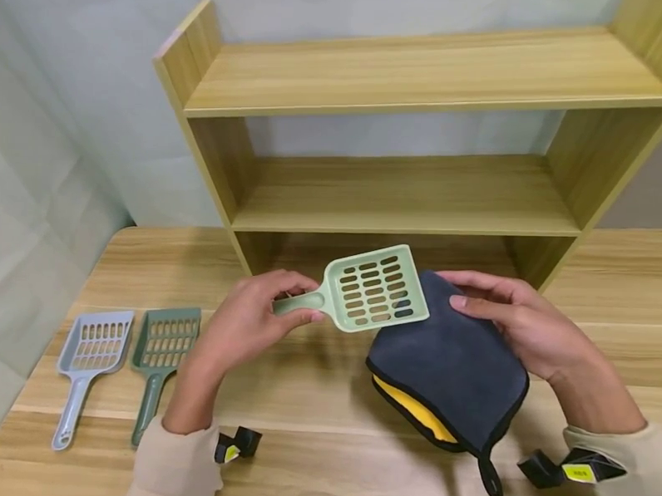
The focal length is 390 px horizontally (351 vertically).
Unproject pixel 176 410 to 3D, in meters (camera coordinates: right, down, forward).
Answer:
(-0.137, 0.160, 0.347)

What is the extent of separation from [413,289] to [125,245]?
0.538 m

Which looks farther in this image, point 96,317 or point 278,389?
point 96,317

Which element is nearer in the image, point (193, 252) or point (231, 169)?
point (231, 169)

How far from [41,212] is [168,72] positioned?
371 millimetres

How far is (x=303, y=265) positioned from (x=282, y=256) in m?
0.043

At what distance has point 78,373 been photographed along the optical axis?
516 mm

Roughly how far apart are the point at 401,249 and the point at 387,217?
0.071m

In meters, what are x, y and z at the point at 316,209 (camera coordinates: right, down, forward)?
(-0.018, -0.053, 0.485)

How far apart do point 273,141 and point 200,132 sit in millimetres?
171

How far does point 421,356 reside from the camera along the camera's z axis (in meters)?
0.400

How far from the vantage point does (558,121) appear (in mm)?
500

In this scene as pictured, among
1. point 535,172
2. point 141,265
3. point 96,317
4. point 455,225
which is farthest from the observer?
point 141,265

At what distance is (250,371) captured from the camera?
0.522 metres

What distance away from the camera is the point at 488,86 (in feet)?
1.168

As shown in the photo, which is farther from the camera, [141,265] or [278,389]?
[141,265]

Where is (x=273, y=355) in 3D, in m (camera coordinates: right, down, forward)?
(-0.079, 0.162, 0.537)

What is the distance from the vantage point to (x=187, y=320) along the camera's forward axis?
57.7 cm

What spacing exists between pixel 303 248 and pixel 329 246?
0.147ft

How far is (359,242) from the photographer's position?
66.3 centimetres

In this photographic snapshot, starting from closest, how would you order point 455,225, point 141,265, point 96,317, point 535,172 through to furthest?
point 455,225 → point 535,172 → point 96,317 → point 141,265

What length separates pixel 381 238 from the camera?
662 mm

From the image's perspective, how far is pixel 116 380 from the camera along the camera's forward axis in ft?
1.709
